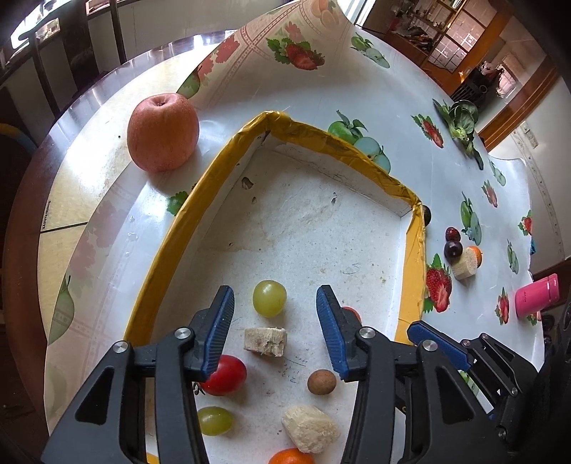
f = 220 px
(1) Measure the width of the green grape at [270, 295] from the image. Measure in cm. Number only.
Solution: 2.3
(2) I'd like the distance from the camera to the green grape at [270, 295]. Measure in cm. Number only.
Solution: 15.0
